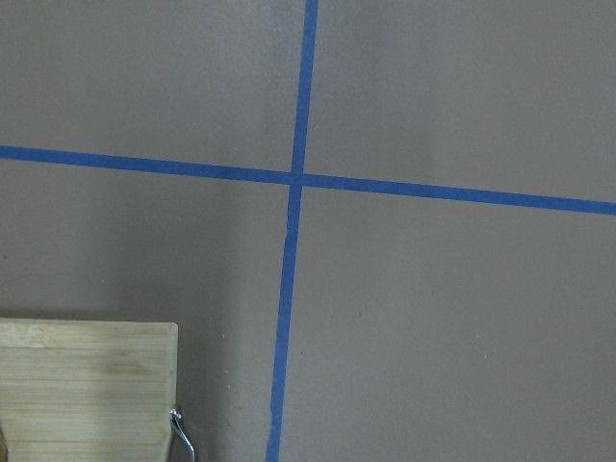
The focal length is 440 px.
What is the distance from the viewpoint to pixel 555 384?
1.182 ft

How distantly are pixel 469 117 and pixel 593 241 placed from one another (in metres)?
0.145

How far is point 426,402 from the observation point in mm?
354

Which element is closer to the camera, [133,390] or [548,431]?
[133,390]

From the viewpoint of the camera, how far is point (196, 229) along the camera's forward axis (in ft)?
1.148

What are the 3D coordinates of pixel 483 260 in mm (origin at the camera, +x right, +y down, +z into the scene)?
(142, 25, 360)

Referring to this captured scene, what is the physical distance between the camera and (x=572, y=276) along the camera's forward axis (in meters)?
0.364

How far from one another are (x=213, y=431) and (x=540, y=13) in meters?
0.431

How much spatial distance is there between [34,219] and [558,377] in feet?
1.432

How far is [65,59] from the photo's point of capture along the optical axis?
0.349 metres

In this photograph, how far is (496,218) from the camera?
36.2 centimetres

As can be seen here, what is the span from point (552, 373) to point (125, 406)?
0.335m

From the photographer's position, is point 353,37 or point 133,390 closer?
point 133,390

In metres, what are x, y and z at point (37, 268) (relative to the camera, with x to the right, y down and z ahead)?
(-0.210, 0.030, 0.343)

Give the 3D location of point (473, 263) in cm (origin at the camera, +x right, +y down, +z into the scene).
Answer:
(13.4, 2.7, 36.0)

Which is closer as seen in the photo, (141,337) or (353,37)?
(141,337)

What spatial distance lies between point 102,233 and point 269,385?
0.176 meters

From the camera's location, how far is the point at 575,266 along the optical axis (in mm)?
364

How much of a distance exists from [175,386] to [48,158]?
0.202 metres

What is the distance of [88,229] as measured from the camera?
34.6cm

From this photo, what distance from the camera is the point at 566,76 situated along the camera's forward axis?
369 mm
